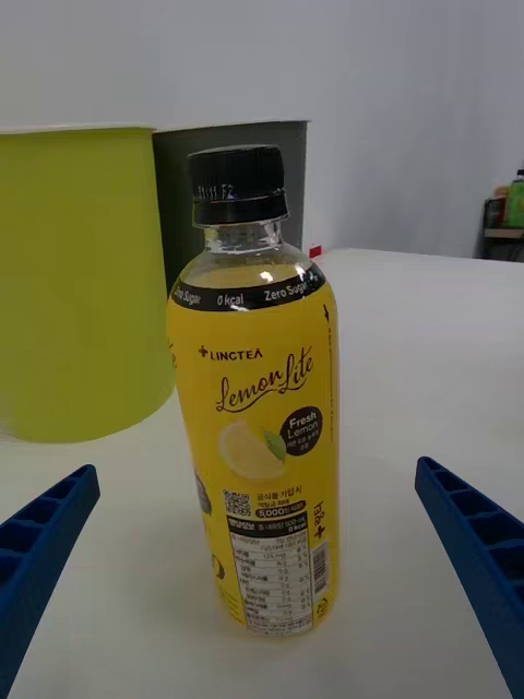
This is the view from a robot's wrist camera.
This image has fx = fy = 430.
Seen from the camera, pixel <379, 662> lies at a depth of 18.5 cm.
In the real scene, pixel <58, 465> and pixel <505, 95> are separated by 172.4 cm, point to point.
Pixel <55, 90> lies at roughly 42.7 cm from the camera.
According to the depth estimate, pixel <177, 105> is 53.2 cm from the camera.
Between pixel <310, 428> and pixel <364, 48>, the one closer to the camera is pixel <310, 428>.
